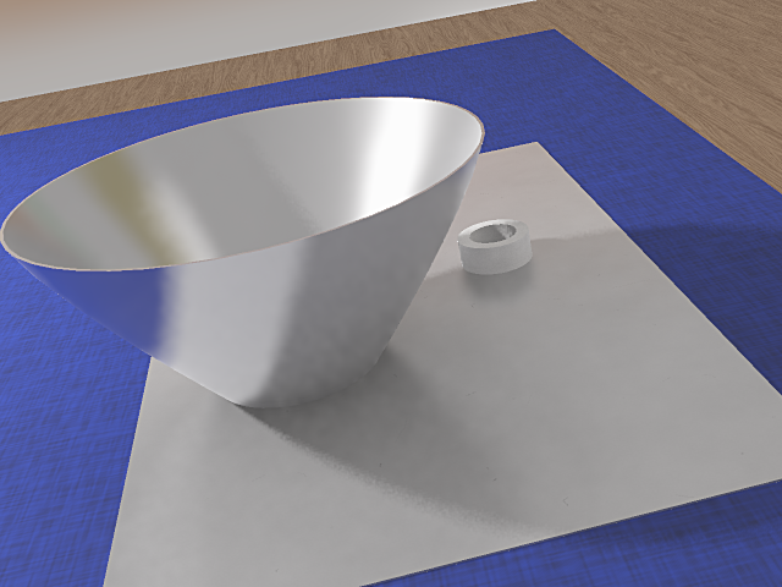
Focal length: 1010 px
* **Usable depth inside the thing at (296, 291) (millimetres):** 115
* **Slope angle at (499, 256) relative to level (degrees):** 90
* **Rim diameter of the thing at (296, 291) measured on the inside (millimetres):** 254
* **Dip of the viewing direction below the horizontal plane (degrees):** 24
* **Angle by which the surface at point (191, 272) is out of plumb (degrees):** 25
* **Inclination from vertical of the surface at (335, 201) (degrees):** 34
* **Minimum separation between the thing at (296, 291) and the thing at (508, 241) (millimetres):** 61
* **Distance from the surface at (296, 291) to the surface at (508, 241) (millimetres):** 233
